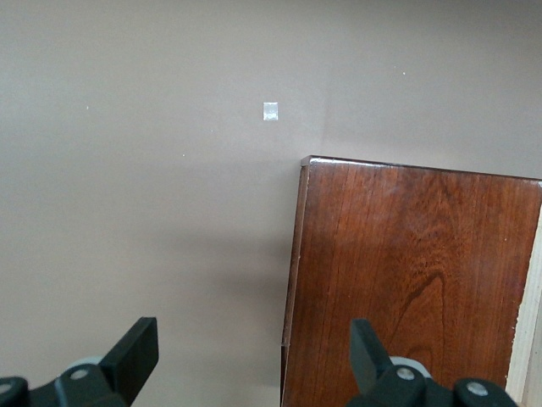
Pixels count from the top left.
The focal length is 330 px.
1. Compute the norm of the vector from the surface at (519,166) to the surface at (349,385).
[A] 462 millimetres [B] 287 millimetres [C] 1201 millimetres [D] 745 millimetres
A
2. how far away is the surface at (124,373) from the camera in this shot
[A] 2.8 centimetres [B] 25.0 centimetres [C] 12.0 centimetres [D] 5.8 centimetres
C
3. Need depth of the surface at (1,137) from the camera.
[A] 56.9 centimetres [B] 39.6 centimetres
A
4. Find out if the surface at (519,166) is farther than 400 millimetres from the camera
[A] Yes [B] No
A
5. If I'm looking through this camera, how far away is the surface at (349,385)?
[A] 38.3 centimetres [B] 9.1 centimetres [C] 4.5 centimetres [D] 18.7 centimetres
A
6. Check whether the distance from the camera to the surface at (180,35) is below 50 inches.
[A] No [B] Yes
B
